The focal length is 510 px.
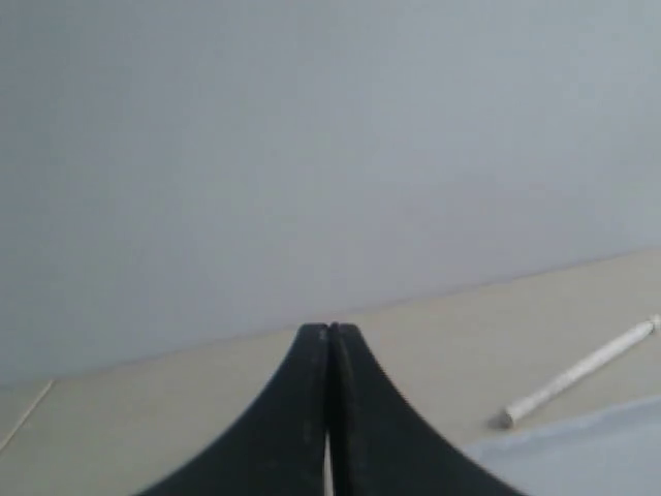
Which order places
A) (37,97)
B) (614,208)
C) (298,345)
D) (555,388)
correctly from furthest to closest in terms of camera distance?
(614,208) > (37,97) > (555,388) > (298,345)

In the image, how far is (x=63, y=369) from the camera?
2.284 feet

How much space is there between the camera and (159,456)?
501 millimetres

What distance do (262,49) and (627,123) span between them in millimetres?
465

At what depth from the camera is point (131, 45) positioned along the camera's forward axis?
0.572 meters

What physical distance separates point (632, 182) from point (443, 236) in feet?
0.844

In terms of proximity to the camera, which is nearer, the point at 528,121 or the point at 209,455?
the point at 209,455

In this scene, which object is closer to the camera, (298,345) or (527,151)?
(298,345)

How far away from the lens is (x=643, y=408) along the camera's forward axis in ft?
1.394

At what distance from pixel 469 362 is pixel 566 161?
11.81 inches

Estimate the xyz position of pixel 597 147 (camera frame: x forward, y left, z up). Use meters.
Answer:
(0.659, -0.345, 0.100)

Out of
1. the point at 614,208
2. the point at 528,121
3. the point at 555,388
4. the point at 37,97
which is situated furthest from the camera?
the point at 614,208

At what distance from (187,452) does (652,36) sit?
0.700 m

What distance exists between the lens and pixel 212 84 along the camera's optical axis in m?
0.593

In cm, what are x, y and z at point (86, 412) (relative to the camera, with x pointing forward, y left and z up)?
(60.4, 28.5, -22.1)

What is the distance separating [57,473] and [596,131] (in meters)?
0.723

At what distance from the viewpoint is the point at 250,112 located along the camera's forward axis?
1.993 feet

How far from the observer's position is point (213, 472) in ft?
0.202

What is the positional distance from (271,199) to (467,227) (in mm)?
264

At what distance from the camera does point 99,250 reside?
2.130 ft

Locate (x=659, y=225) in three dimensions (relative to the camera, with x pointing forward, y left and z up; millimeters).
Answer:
(703, -453, -1)

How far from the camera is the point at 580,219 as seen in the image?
690mm
